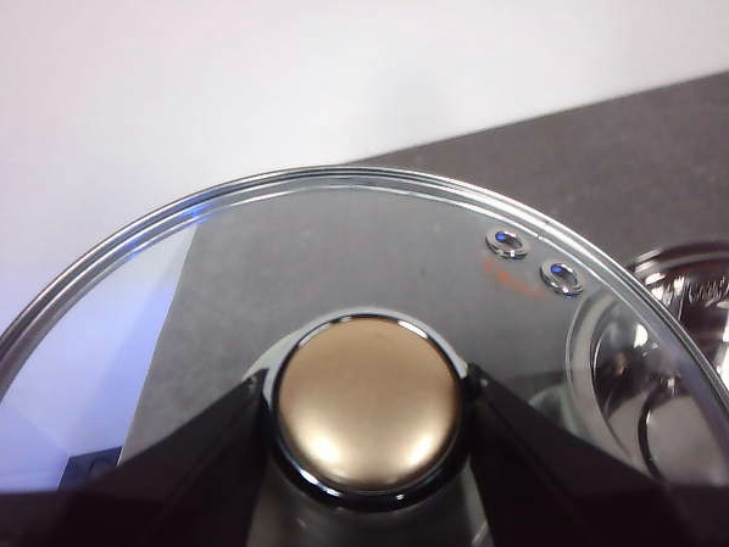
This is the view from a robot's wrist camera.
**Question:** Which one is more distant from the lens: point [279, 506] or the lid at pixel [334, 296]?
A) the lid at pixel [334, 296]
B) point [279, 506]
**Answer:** A

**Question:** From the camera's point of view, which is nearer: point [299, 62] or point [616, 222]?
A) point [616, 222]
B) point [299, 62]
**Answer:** A

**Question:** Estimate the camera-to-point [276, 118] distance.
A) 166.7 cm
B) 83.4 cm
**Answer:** B

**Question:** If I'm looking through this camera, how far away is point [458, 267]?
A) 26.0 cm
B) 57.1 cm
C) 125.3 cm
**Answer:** B

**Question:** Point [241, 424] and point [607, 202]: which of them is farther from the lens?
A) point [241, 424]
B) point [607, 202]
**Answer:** B

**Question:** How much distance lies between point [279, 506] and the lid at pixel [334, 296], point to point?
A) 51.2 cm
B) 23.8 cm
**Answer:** A

